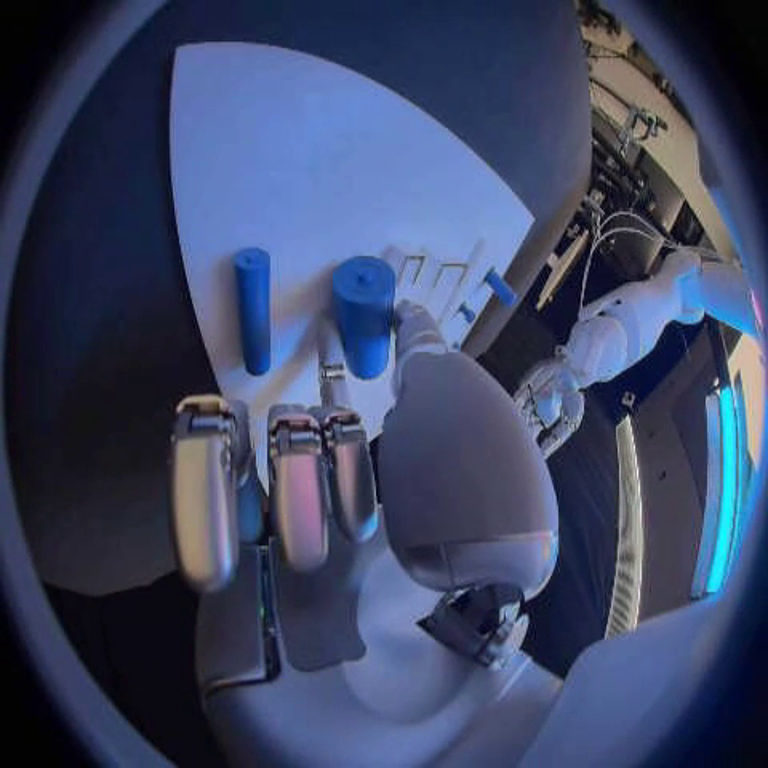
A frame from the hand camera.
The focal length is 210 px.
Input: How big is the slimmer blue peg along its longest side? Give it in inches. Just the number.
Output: 1.9
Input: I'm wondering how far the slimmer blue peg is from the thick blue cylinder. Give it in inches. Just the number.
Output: 2.0
